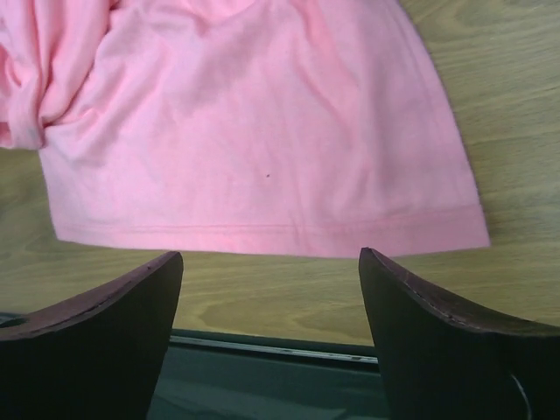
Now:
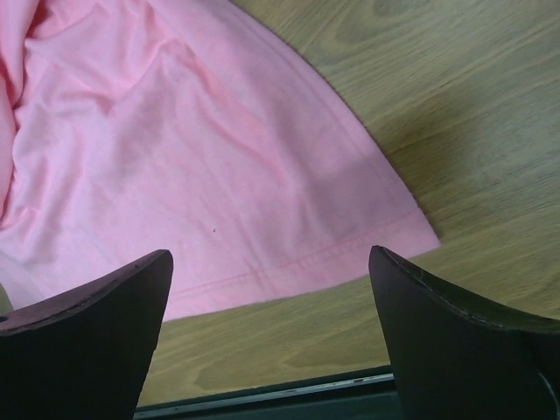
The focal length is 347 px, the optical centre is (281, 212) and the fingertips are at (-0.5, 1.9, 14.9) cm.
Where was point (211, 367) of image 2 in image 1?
[220, 306]
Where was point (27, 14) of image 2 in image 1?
out of view
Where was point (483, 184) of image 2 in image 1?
[552, 198]
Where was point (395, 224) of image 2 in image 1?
[450, 214]
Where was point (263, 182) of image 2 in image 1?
[333, 140]
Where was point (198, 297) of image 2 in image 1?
[231, 235]
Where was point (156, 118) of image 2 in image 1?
[246, 52]
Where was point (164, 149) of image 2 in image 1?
[245, 84]
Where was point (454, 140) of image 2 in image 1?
[538, 147]
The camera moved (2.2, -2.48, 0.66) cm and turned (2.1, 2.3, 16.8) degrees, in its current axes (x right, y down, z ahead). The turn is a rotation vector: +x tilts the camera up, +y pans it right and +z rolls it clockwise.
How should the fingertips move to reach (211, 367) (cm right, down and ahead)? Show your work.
In image 1: (220, 306)
Lens distortion: small
With the camera's turn undone = (220, 306) rotated by (-2.1, -2.3, -16.8) degrees = (237, 336)
Disparity in y = 336 - 367 = -31 px
Pixels from centre = 336 - 212 = 124 px
Depth = (focal length * move down - pixels from centre * move ahead) / disparity = (347 * (-2.48) - 124 * 0.66) / (-31) = (-860.56 - 81.84) / (-31) = -942.4 / (-31) = 30.4 cm
Right of the camera = (x - centre x) * depth / focal length = (211 - 281) * 30.4 / 347 = -6.1 cm
Down from the camera = (y - centre y) * depth / focal length = (367 - 212) * 30.4 / 347 = 13.6 cm
From the fingertips = (right, down, depth) - fingertips = (-6.1, 13.6, 30.4) - (-0.5, 1.9, 14.9) = (-5.6, 11.7, 15.5) cm
Between the fingers? no
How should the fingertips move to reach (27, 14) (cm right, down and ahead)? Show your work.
In image 1: out of view, so can't triangulate
Estimated depth: about 24.0 cm
Right of the camera: about -17.8 cm
Down from the camera: about -13.9 cm
From the fingertips = (right, down, depth) - fingertips = (-17.8, -13.9, 24.0) - (-0.5, 1.9, 14.9) = (-17.3, -15.8, 9.1) cm
Between the fingers? no
